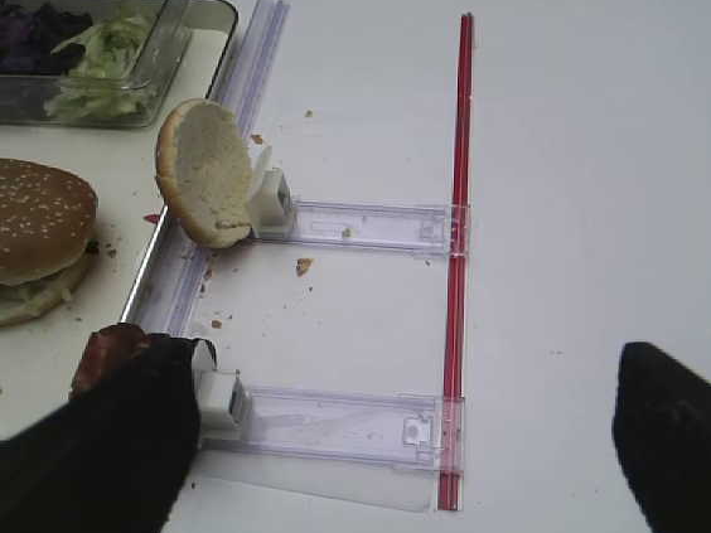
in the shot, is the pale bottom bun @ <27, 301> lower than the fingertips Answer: no
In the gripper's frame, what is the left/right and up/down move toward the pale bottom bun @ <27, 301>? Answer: 21.2 cm left, 9.8 cm down
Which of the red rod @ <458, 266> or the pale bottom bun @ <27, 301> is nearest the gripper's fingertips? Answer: the red rod
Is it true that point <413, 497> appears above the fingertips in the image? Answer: no
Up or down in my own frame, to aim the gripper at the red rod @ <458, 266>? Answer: down
